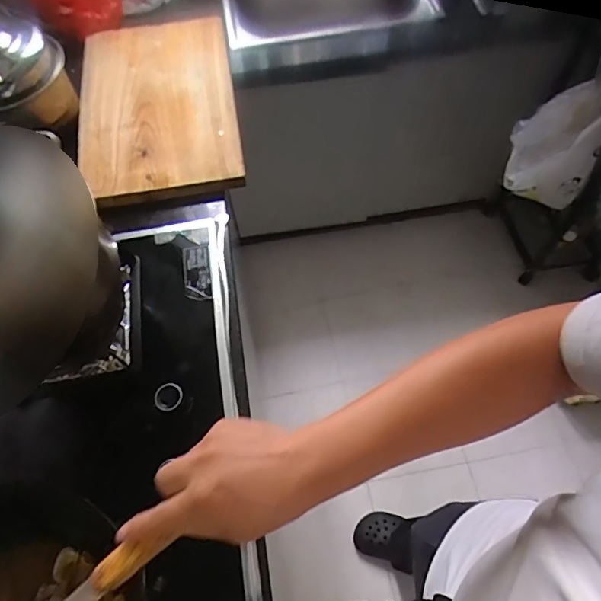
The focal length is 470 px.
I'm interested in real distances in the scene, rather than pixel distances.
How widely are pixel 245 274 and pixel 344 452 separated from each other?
1350 mm

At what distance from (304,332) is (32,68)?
3.911 feet

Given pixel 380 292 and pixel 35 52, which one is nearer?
pixel 35 52

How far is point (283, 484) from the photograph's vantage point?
0.345m

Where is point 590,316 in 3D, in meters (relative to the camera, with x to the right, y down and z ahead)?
(0.225, 0.012, 0.366)

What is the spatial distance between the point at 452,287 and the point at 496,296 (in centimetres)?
18.8

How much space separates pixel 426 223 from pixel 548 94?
0.538 m

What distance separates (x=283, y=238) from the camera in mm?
1592

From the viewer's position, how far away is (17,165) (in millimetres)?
598

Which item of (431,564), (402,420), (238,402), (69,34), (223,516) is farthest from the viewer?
(69,34)

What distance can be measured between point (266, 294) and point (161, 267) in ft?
3.094

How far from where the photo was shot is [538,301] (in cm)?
180.0

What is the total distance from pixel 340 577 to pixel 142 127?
1.198 meters

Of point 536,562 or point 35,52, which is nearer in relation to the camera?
point 536,562

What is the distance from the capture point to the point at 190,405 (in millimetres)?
715

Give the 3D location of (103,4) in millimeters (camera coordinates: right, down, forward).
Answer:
(-433, -652, 1027)

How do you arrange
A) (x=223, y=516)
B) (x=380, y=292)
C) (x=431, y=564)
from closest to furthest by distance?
(x=223, y=516) → (x=431, y=564) → (x=380, y=292)

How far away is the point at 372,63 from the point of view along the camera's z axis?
1.009 m

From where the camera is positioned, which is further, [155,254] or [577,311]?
[155,254]

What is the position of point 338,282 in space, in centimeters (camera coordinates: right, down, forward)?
(13.6, -6.2, 167.5)

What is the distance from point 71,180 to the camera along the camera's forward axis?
67.7cm

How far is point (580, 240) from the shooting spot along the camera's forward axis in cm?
142.0

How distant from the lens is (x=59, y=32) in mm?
1007
